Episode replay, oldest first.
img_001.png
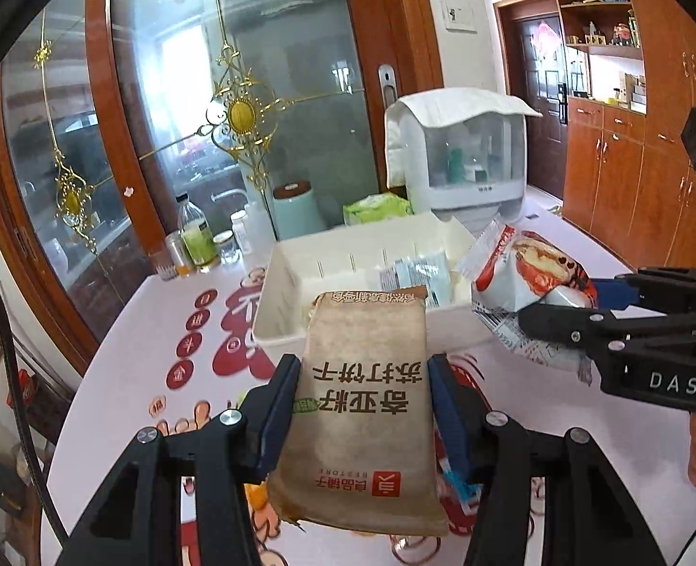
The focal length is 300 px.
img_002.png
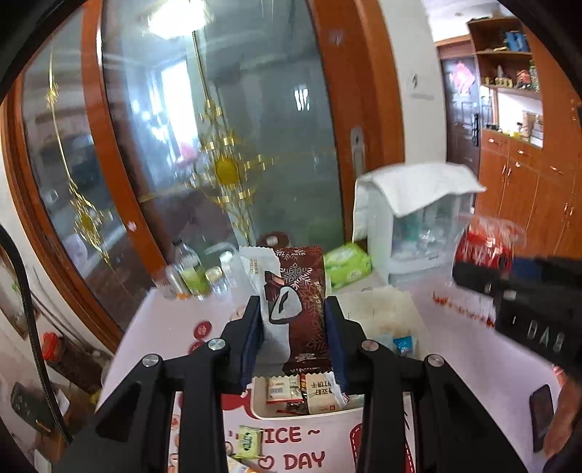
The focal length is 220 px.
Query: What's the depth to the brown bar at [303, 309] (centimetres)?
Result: 11.0 centimeters.
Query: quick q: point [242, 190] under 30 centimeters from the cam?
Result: No.
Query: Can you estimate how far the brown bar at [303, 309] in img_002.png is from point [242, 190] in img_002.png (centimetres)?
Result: 51.4 centimeters.
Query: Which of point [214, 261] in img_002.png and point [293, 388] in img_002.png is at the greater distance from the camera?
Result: Point [214, 261] in img_002.png.
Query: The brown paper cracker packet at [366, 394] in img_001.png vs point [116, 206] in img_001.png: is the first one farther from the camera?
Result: No.
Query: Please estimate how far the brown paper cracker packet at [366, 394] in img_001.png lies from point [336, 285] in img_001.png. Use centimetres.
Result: 41.2 centimeters.
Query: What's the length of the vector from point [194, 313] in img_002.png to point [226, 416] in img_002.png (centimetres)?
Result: 32.7 centimeters.
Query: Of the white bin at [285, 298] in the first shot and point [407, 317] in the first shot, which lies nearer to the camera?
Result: Point [407, 317] in the first shot.
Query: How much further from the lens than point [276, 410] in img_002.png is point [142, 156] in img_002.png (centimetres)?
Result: 17.0 centimeters.
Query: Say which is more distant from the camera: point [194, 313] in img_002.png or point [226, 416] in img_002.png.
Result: Point [194, 313] in img_002.png.
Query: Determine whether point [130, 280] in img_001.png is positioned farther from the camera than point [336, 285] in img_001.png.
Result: Yes.
